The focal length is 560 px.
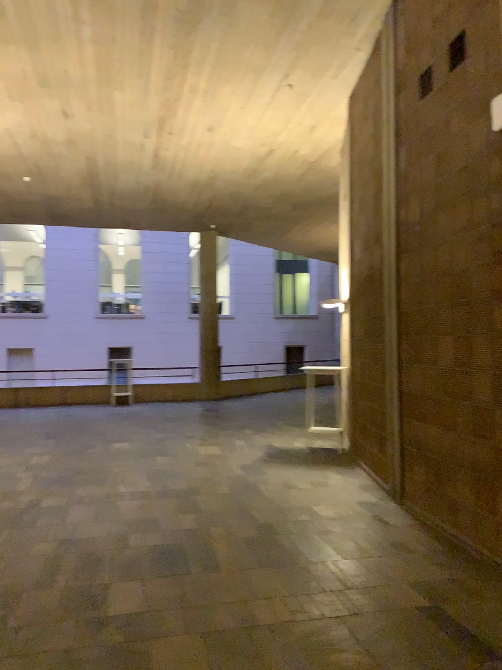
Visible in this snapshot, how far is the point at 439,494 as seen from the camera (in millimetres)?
4316

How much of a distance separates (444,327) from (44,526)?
3549mm

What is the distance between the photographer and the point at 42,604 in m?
3.18

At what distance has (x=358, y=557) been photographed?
12.6 feet

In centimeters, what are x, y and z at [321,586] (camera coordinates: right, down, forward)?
(44, 157, 338)

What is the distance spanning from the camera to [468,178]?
409 cm

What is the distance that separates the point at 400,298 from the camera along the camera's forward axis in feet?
15.9

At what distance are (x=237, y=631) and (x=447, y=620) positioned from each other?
1.12 meters

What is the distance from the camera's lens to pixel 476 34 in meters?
3.93

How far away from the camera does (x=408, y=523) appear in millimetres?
4531

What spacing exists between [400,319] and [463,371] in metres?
0.90

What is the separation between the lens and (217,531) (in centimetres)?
436

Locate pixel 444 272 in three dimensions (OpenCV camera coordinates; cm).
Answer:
(150, -43, 430)

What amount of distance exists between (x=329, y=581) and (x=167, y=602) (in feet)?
3.29

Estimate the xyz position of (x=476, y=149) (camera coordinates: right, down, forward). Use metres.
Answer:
(1.63, -1.29, 4.02)

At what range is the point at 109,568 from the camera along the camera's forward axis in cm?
366
